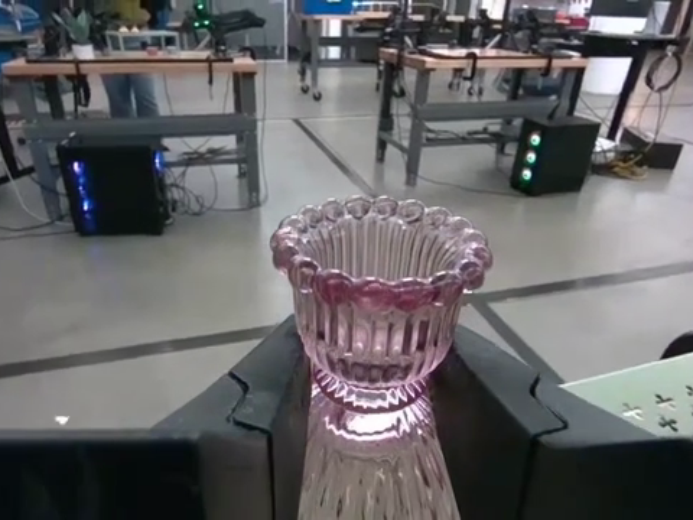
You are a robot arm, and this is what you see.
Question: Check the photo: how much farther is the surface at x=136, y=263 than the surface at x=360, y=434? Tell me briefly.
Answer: Roughly 7.7ft farther from the camera.

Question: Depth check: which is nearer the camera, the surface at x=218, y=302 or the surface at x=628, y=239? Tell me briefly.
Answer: The surface at x=218, y=302 is nearer the lens.

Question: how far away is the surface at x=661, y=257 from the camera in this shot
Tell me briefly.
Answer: 8.6ft, roughly.

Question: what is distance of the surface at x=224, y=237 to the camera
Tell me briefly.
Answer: Depth: 9.0ft.

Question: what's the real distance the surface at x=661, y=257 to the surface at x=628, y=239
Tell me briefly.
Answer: My estimate is 0.8ft.

